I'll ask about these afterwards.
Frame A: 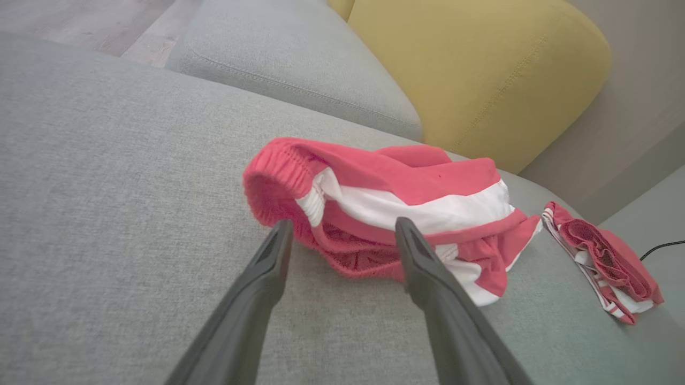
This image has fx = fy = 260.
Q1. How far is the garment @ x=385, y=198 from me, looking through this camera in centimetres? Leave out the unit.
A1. 15.1

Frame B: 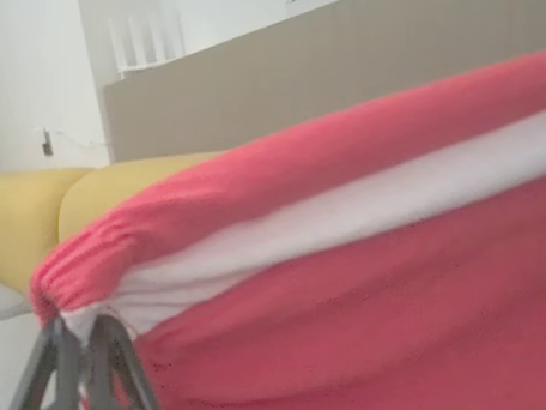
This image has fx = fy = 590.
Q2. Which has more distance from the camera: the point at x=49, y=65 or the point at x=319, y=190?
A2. point at x=49, y=65

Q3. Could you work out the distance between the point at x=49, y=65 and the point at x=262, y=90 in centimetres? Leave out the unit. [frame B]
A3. 104.0

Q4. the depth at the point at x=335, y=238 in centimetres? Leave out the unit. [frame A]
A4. 15.2

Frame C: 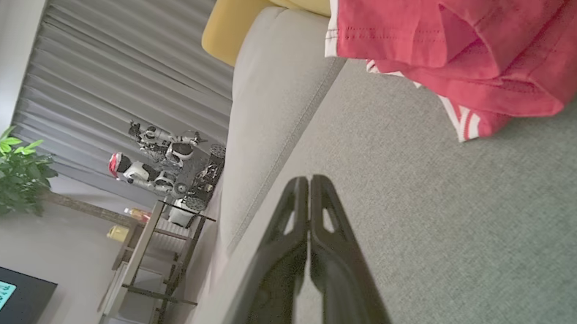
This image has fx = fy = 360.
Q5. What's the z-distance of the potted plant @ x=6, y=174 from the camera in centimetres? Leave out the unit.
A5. 305.9

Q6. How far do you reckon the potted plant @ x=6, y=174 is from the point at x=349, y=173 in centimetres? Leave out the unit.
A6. 366.5

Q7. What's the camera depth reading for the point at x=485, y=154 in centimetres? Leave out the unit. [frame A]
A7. 65.6

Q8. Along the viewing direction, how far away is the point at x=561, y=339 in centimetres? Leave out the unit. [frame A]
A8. 22.5

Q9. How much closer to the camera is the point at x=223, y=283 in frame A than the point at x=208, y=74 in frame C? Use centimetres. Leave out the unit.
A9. 365.4

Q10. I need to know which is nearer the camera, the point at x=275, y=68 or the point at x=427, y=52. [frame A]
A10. point at x=275, y=68

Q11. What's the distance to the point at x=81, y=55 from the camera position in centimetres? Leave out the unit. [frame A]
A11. 24.8

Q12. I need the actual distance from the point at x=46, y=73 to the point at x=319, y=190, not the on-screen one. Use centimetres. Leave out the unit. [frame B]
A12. 208.2

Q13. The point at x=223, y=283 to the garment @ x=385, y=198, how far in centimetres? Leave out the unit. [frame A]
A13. 10.2

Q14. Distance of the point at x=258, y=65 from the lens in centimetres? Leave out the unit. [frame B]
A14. 123.5

